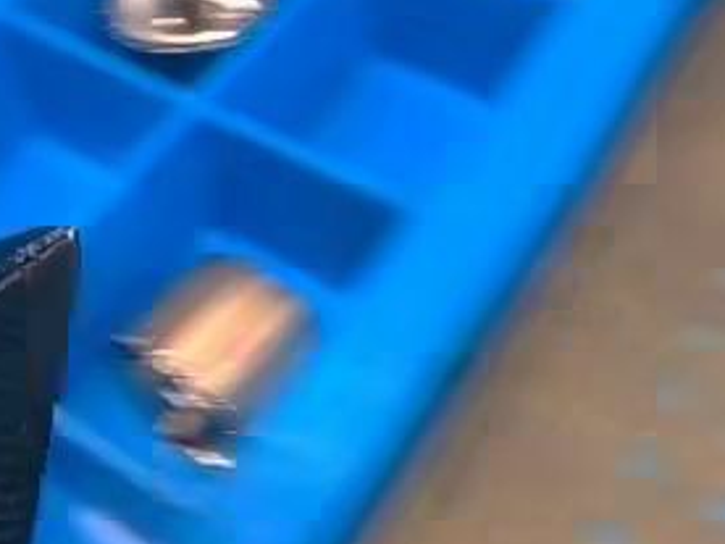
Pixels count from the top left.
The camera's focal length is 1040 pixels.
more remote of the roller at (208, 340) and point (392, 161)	point (392, 161)
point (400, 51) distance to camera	0.231 m
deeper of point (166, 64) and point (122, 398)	point (166, 64)
